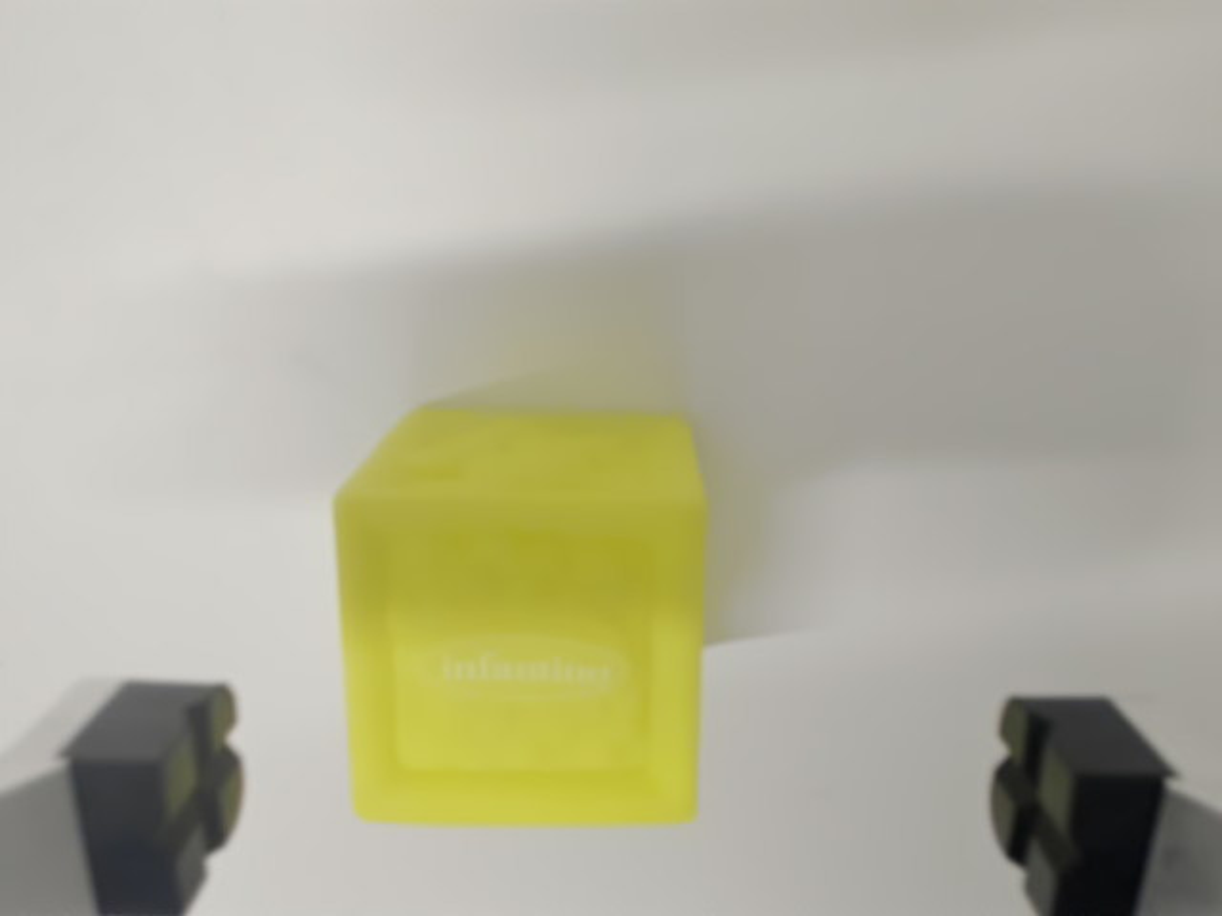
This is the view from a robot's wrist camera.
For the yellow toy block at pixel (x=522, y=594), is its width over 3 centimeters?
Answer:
yes
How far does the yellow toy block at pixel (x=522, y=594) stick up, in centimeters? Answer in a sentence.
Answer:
Its top is 5.3 centimeters up.
